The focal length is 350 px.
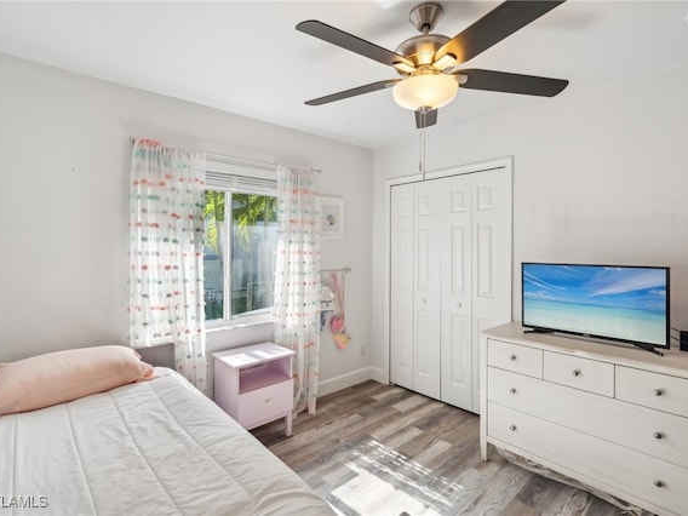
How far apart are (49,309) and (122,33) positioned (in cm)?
162

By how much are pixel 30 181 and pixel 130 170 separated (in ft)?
1.69

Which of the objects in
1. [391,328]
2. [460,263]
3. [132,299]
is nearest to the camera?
[132,299]

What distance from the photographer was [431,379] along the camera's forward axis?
3.39m

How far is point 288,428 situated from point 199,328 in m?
1.03

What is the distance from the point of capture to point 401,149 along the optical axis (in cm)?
362

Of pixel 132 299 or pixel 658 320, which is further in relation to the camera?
pixel 132 299

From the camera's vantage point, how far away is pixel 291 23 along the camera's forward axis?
1.70 meters

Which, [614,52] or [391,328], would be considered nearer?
[614,52]

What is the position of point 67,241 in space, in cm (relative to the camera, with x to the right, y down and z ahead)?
(-170, -10, 219)

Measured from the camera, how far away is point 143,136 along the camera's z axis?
2460mm

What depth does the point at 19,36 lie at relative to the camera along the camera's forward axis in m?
1.85

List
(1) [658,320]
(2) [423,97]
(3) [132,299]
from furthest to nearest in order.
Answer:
(3) [132,299], (1) [658,320], (2) [423,97]

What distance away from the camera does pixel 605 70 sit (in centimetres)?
212

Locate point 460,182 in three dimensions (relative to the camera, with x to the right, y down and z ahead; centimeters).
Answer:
(105, -68, 313)

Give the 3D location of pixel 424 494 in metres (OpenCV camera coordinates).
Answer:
(0.48, 1.42, 2.08)

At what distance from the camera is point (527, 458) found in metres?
2.19

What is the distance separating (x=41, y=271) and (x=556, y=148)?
138 inches

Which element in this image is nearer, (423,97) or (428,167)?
(423,97)

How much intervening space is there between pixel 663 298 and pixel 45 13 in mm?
3427

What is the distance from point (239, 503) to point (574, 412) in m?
1.89

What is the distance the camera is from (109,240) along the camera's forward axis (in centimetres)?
233

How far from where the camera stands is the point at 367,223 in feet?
12.6
